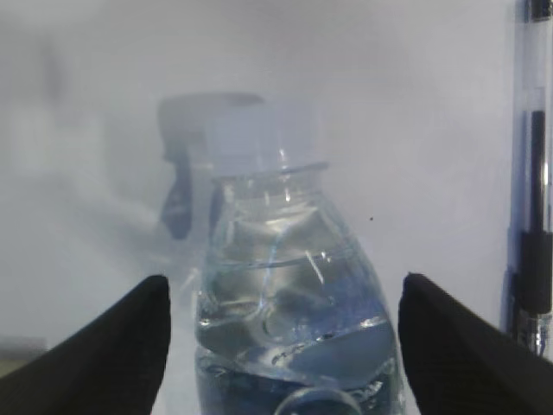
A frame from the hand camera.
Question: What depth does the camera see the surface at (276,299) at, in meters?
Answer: about 0.141 meters

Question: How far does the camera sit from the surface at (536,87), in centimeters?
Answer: about 13.9 centimeters

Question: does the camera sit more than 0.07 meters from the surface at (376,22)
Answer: yes

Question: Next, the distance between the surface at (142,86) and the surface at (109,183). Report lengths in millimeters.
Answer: about 32 millimeters

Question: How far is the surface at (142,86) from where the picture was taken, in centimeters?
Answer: about 13.0 centimeters

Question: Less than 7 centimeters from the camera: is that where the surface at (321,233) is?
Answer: no

